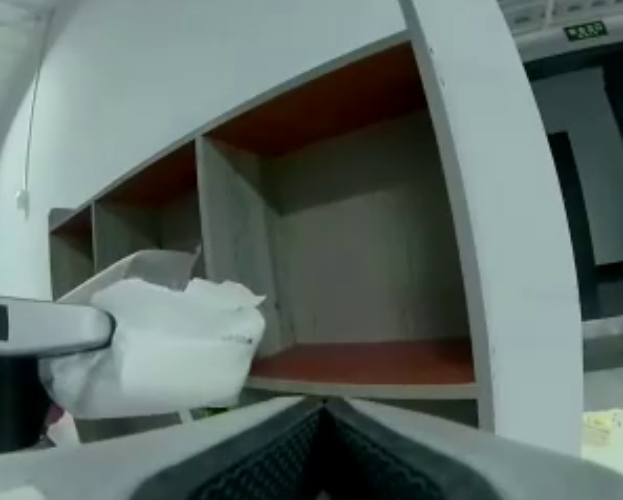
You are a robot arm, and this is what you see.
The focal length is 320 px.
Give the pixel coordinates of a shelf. (357, 217)
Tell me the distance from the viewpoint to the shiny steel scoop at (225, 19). I don't see a shiny steel scoop.
